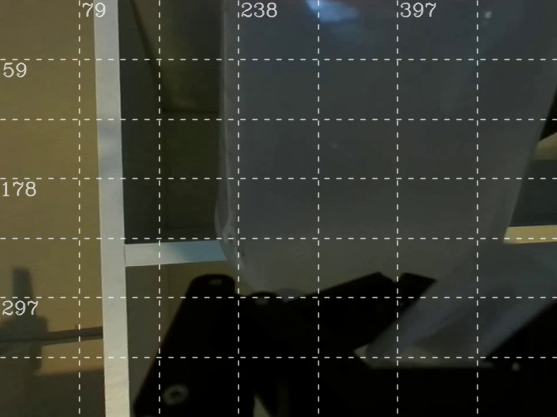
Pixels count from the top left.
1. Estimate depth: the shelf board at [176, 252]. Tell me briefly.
258 millimetres.
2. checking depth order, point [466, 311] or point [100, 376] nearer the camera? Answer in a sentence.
That's point [466, 311].
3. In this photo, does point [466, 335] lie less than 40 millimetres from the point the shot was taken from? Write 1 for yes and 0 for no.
0
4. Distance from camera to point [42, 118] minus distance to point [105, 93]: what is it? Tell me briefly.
by 351 millimetres
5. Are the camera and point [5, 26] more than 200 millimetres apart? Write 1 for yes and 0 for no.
1
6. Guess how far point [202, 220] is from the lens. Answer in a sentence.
It's 643 millimetres away.
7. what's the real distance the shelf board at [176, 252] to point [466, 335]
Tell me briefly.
roughly 193 millimetres
